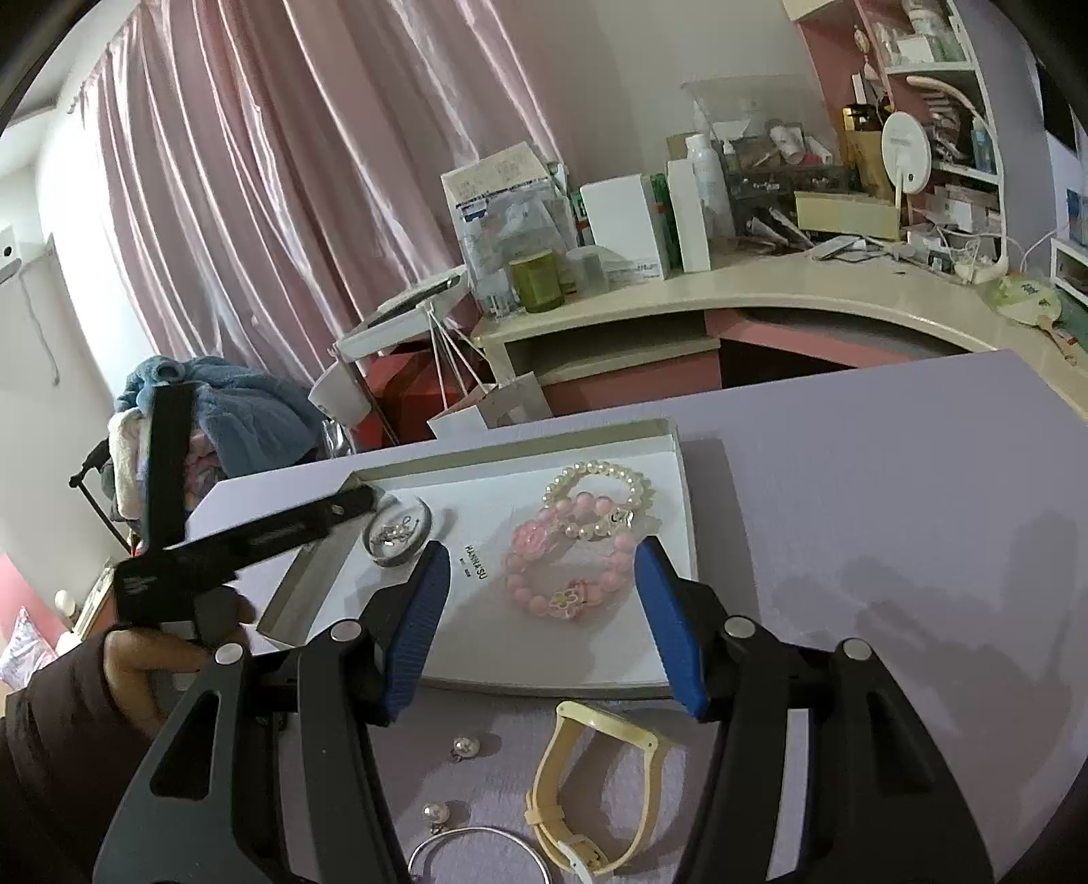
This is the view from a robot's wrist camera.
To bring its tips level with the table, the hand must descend 101 mm.
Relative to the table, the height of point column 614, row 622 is 0 mm.
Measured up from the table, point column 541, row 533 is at 16 mm.
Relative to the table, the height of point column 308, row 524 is 107 mm.
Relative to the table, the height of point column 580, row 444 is 19 mm.
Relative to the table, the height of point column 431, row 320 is 65 mm.
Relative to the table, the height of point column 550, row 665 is 0 mm.
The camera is 199 mm above the table.
